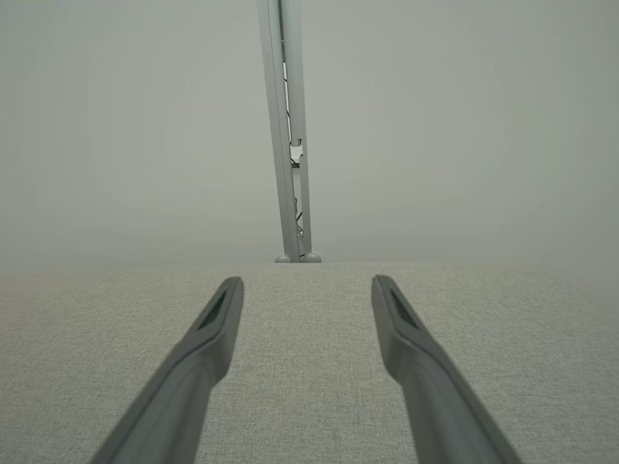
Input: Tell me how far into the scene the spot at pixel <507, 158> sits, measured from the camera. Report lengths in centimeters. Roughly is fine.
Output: The depth of the spot at pixel <507, 158> is 66 centimeters.
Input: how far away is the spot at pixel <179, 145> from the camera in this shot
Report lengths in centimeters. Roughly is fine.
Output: From the lens, the spot at pixel <179, 145> is about 68 centimeters away.
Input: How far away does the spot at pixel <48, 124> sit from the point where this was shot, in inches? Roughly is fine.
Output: Relative to the camera, the spot at pixel <48, 124> sits at a depth of 27 inches.
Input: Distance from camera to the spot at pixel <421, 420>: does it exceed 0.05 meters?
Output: Yes
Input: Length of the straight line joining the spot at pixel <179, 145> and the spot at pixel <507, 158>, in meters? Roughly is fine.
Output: A straight line from the spot at pixel <179, 145> to the spot at pixel <507, 158> would be 0.68 meters long.
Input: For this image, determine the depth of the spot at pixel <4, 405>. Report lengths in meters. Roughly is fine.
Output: Relative to the camera, the spot at pixel <4, 405> sits at a depth of 0.23 meters.
